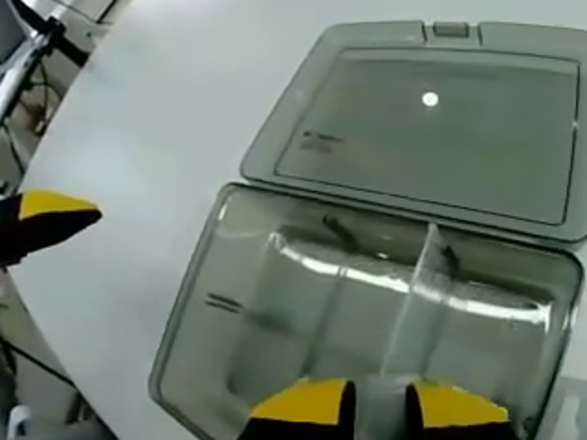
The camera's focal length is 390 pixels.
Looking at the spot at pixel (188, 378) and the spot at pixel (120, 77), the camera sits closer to the spot at pixel (188, 378).
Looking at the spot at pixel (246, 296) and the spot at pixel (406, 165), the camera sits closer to the spot at pixel (406, 165).
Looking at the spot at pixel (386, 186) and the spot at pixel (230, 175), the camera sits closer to the spot at pixel (386, 186).
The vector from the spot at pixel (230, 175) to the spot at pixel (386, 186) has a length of 13.0 centimetres.
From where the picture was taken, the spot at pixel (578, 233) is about 10.3 centimetres away.
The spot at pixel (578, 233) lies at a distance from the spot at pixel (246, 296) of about 16.3 centimetres.
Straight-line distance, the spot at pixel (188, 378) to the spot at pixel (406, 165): 14.6 centimetres.
